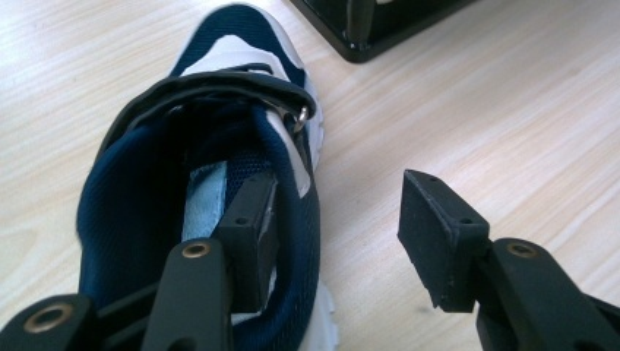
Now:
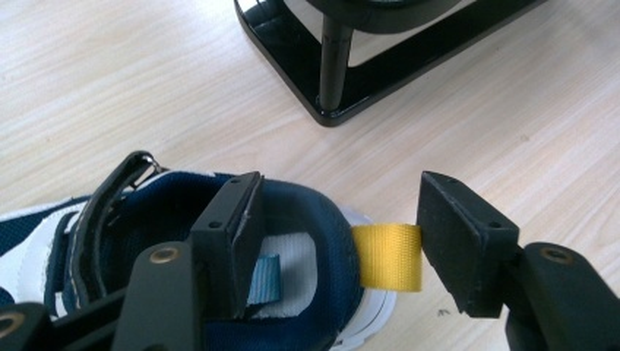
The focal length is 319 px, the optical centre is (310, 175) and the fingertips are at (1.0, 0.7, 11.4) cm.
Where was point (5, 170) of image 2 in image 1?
[34, 106]
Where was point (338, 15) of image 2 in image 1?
out of view
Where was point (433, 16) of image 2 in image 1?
out of view
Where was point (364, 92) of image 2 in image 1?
[395, 26]
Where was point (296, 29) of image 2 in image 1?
out of view
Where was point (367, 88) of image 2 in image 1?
[398, 22]
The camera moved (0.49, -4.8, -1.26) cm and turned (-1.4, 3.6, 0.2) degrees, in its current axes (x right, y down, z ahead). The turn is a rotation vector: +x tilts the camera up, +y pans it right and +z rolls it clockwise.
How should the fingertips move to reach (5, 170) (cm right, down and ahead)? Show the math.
Match in image 1: (34, 106)
Lens distortion: small
Corrected for the turn = (34, 106) rotated by (1.4, -3.6, -0.2) degrees = (-5, 94)
Shift in y = 94 − 170 = -76 px
Pixels from centre = 94 − 175 = -81 px
Depth = (focal length × move down − pixels from centre × move ahead) ÷ shift = (319 × (-4.8) − (-81) × (-1.26)) ÷ (-76) = (-1531.2 − 102.06) ÷ (-76) = -1633.26 ÷ (-76) = 21.5 cm
Right of the camera ≈ -20.8 cm
Down from the camera ≈ -0.4 cm
From the fingertips = (right, down, depth) − fingertips = (-20.8, -0.4, 21.5) − (1.0, 0.7, 11.4) = (-21.8, -1.1, 10.1) cm
Would closing now pinch that exact spot? no
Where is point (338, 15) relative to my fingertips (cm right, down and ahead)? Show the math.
Match in image 1: out of view, so can't triangulate
Depth by eye ≈ 14.6 cm
Right of the camera = (x − centre x) × depth ÷ focal length = (338 − 310) × 14.6 ÷ 319 = 1.3 cm
Down from the camera = (y − centre y) × depth ÷ focal length = (15 − 175) × 14.6 ÷ 319 = -7.3 cm
From the fingertips = (right, down, depth) − fingertips = (1.3, -7.3, 14.6) − (1.0, 0.7, 11.4) = (0.3, -8.0, 3.2) cm
Would closing now pinch that exact spot? no
